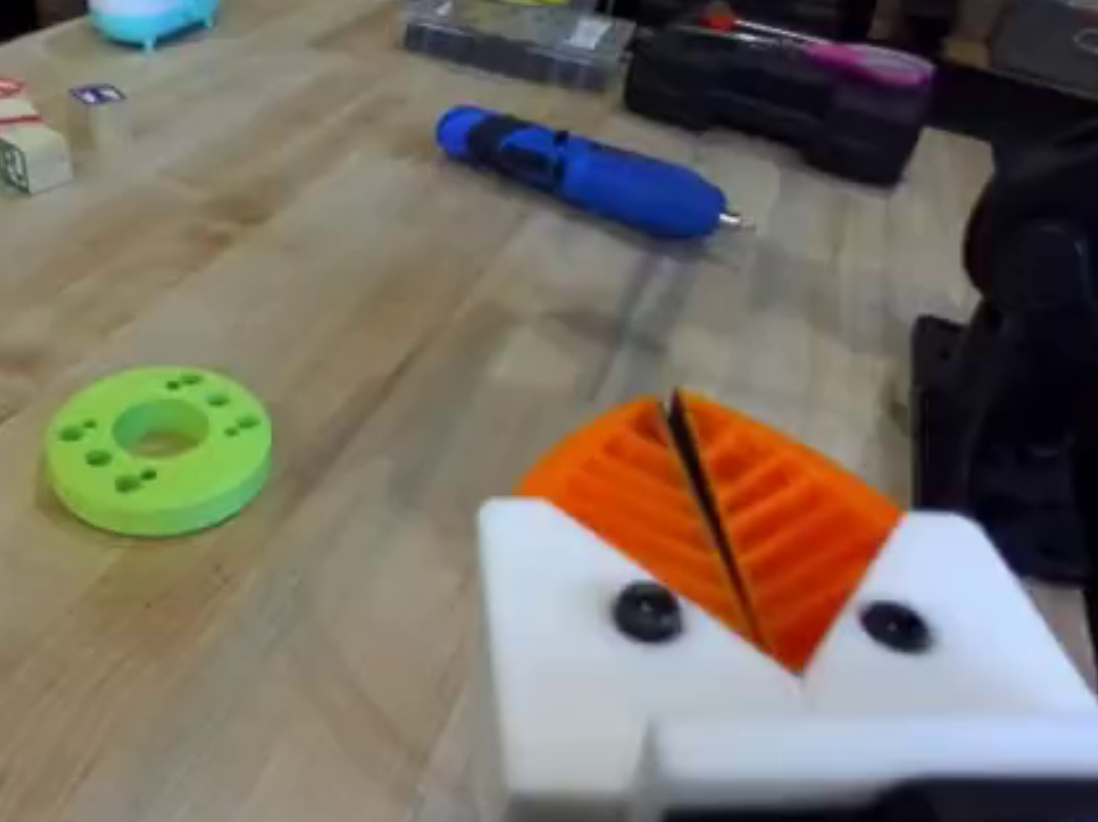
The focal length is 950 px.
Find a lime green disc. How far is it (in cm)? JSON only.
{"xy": [155, 439], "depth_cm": 40.4}
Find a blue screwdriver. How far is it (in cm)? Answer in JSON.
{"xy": [648, 191], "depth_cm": 60.3}
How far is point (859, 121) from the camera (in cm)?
72.0
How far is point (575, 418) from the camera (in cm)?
46.1
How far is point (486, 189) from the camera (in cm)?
65.2
